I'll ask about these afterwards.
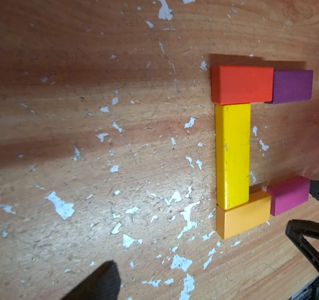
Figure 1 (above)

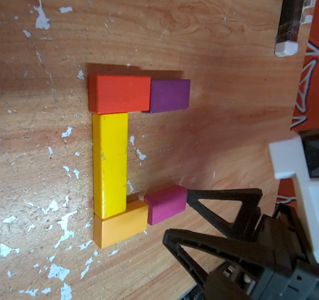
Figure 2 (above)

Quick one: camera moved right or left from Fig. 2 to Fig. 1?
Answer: left
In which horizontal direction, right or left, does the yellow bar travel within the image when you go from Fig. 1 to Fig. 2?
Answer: left
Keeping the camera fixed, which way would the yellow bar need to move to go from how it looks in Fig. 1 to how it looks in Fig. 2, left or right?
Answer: left
